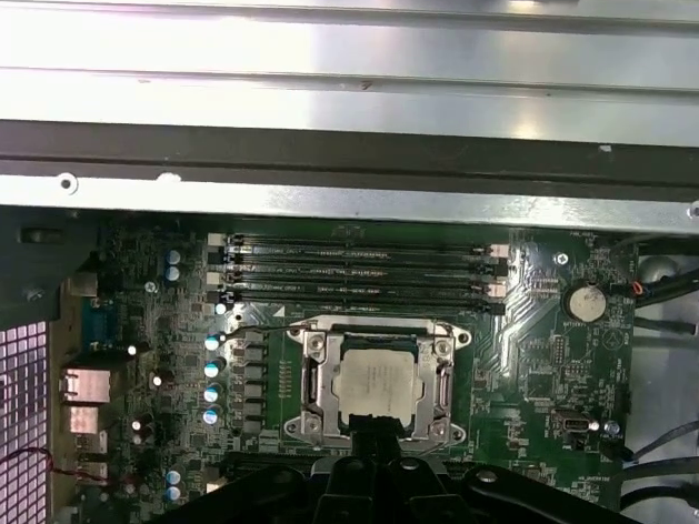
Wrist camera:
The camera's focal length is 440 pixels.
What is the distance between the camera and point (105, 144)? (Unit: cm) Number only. 9.7
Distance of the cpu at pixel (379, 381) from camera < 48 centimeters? yes
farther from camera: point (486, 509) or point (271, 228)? point (271, 228)
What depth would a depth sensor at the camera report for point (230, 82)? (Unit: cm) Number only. 26.9
